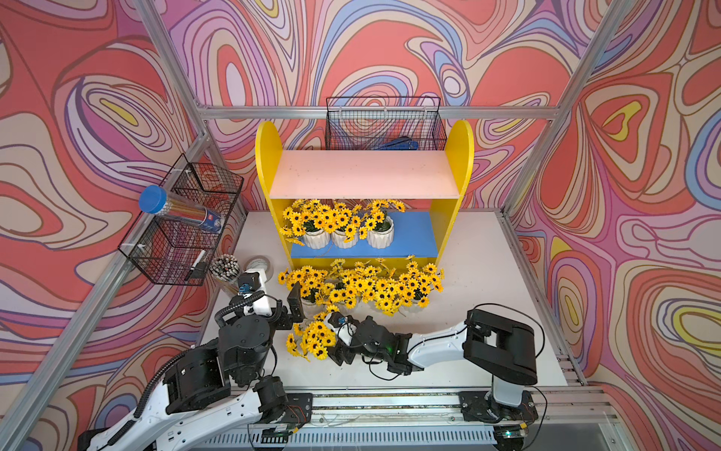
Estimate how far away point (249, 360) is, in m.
0.424
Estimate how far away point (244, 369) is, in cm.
43.9
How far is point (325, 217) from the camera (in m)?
0.816
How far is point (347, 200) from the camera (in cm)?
122.0
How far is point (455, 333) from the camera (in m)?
0.528
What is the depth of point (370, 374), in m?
0.668
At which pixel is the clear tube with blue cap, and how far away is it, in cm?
(213, 220), 76.7 cm
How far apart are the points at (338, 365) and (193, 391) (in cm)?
39.3
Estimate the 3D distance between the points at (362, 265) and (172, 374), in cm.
57.7
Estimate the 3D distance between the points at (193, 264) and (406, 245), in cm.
62.9
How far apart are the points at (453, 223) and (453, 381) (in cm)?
45.6
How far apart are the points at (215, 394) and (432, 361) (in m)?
0.404
